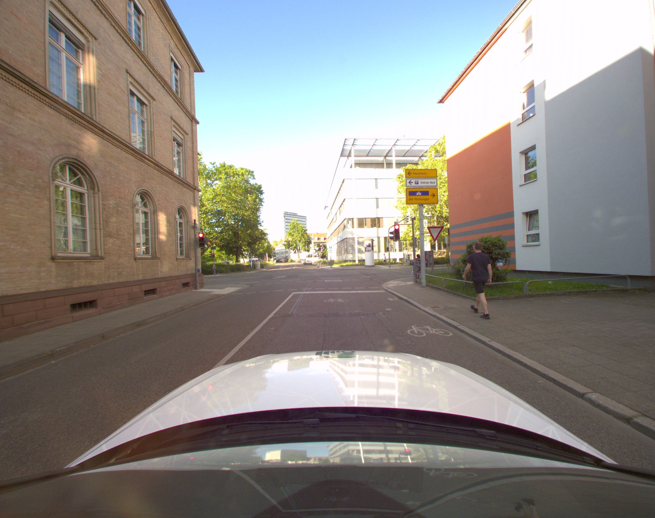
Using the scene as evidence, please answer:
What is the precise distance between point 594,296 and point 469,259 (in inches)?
178

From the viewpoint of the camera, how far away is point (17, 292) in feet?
18.3

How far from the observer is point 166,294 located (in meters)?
11.1

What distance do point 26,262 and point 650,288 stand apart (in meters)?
16.9

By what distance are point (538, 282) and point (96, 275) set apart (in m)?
14.5

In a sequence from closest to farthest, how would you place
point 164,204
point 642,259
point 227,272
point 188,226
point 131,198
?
point 642,259
point 131,198
point 164,204
point 188,226
point 227,272

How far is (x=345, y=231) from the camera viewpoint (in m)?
46.9

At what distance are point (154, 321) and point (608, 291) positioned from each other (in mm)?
13586

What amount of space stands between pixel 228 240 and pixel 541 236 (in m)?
46.7

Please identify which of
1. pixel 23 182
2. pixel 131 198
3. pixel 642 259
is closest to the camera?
pixel 23 182

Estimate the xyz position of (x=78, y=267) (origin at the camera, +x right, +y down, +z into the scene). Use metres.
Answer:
(-7.31, 0.29, 7.08)

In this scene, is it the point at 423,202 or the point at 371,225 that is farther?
the point at 371,225

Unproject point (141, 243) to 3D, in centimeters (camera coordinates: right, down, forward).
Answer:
(-786, -59, 1009)

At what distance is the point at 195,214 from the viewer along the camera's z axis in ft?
47.8

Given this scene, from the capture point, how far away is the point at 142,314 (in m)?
7.67

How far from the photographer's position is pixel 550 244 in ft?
33.3

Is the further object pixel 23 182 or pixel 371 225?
pixel 371 225

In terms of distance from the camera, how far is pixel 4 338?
5.20 m

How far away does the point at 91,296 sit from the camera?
7.36 m

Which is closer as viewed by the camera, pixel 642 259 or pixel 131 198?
pixel 642 259

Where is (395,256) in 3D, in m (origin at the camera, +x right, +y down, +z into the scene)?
(12.46, -0.17, 47.91)

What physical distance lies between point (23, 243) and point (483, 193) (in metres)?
17.9

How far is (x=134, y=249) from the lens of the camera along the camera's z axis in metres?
9.37
